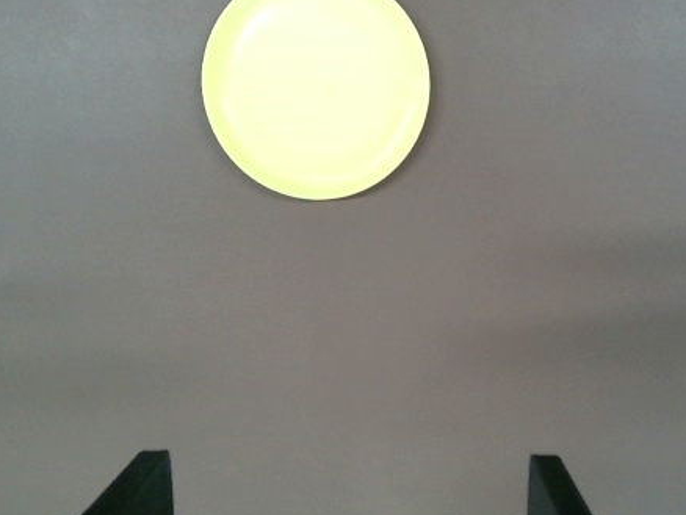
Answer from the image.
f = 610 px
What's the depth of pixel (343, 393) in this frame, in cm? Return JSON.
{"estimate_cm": 56.9}
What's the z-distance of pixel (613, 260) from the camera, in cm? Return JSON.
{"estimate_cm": 52.1}
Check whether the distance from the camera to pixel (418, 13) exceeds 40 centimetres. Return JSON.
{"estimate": true}
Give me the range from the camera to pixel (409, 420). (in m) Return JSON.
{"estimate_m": 0.570}
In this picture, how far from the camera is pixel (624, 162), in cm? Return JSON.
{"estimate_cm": 50.1}
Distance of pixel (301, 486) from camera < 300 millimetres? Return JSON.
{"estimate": false}
